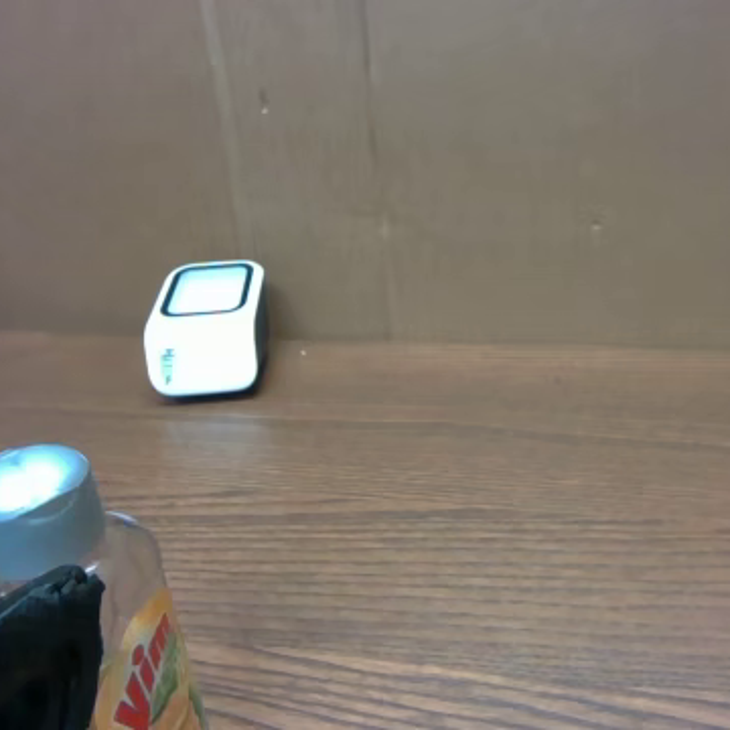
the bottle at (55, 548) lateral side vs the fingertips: left
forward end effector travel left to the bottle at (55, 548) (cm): 6
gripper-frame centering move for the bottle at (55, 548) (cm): left 10 and down 5
